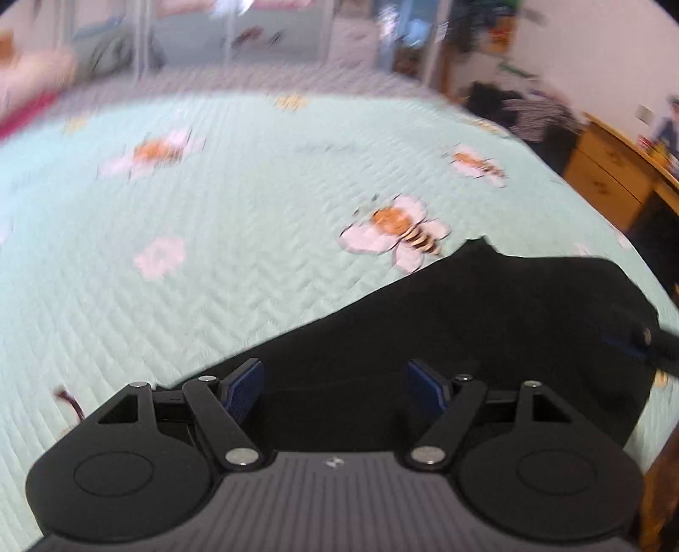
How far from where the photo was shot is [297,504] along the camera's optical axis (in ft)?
0.15

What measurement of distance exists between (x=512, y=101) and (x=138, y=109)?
181.8 cm

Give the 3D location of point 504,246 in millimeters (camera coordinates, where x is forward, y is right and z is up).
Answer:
(339, 205, 50)

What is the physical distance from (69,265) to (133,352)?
0.447 ft

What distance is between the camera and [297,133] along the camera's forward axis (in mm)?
479

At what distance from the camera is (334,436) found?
146mm

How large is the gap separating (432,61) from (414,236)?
100.92 inches

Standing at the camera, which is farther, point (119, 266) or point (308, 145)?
point (308, 145)

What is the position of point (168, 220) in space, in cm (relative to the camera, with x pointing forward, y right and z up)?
(27.9, -16.5, 6.8)

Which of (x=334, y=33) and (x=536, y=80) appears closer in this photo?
(x=536, y=80)

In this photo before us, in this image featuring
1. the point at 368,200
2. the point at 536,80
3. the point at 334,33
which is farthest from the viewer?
the point at 334,33

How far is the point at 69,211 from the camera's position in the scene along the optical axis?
27.2 centimetres

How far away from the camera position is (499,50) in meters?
1.72

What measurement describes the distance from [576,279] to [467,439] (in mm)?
311

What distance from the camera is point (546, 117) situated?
4.168ft

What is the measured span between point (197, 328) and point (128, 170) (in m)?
0.30

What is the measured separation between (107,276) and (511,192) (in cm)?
57.3

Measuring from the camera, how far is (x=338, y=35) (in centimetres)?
173.2

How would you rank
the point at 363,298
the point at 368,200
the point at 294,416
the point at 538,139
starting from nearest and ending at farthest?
the point at 294,416 → the point at 363,298 → the point at 368,200 → the point at 538,139

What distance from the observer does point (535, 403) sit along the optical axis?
7.8cm

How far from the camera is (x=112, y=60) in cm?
137.0

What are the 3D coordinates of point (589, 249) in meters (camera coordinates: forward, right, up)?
(0.394, 0.423, 0.065)

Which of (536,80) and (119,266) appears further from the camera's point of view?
(536,80)
